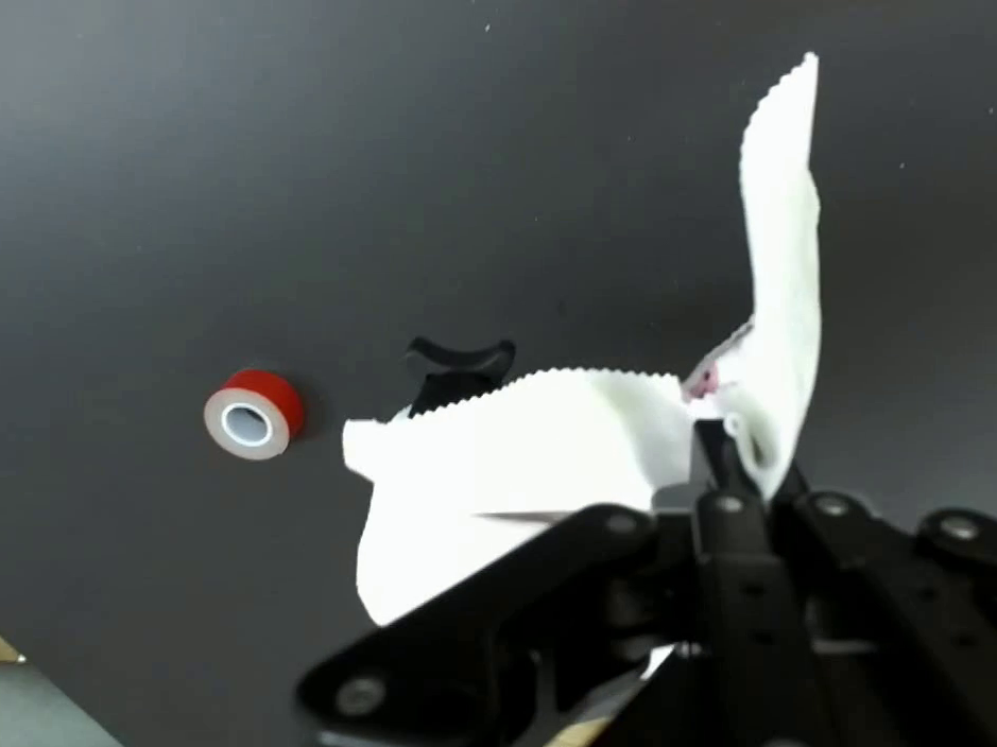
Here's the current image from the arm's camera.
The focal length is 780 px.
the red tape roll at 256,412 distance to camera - 0.47 meters.
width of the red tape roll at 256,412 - 0.06 meters.
